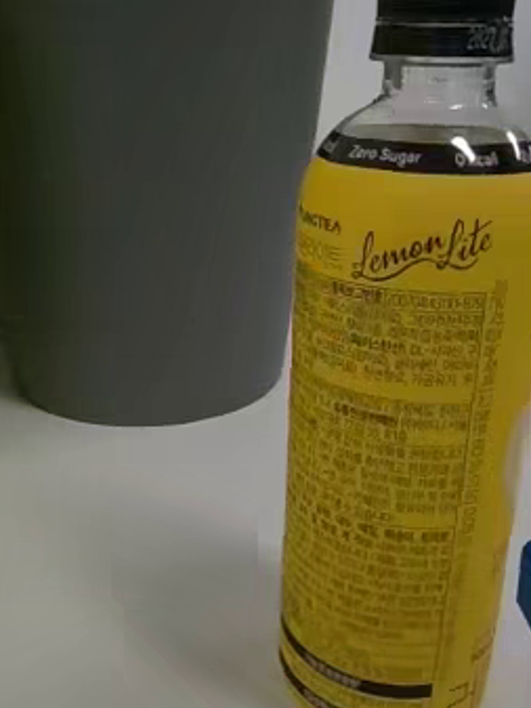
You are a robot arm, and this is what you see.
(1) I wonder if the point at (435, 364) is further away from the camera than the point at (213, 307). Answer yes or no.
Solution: no
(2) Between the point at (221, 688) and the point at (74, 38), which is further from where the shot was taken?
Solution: The point at (74, 38) lies farther out.
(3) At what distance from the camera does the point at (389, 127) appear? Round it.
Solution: Looks like 7 inches.
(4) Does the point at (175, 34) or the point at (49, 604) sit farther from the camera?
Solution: The point at (175, 34) is deeper.
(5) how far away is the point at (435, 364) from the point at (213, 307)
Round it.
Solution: Estimated: 9 inches.
